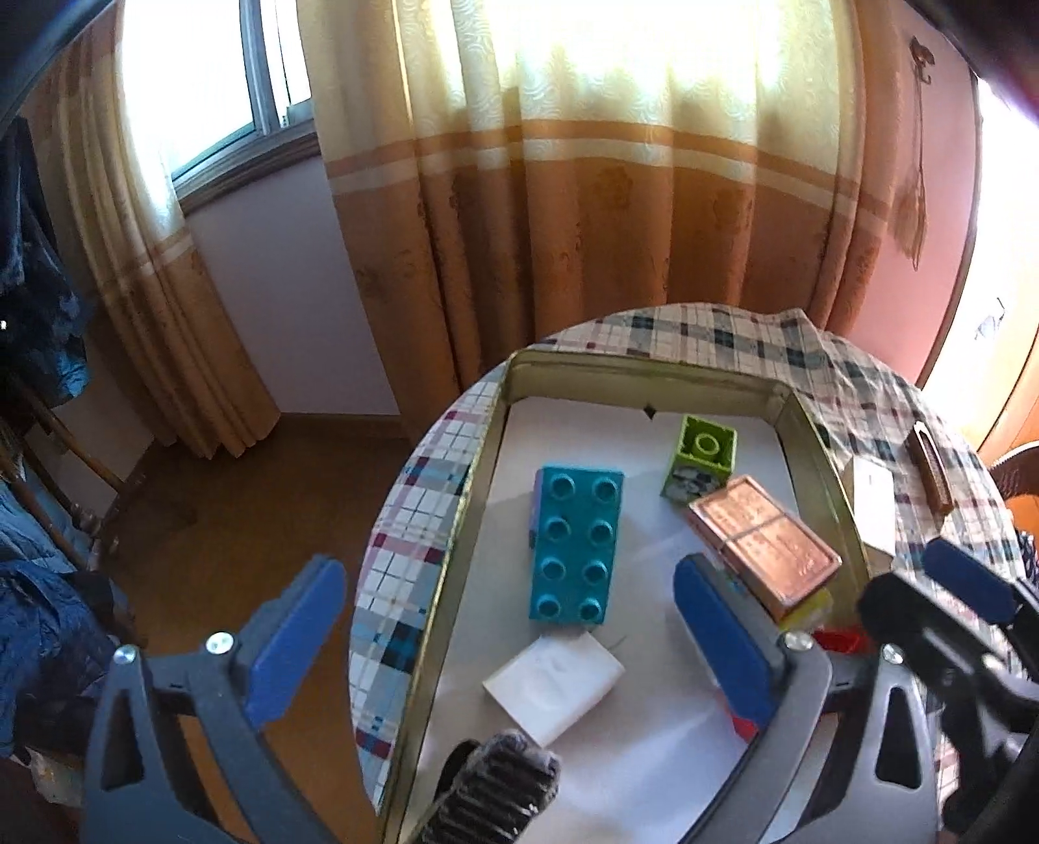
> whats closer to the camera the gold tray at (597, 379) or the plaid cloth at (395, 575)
the plaid cloth
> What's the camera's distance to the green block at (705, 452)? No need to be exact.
0.18 m
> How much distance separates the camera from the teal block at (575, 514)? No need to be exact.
0.14 m
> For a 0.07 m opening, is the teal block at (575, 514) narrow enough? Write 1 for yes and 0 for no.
1
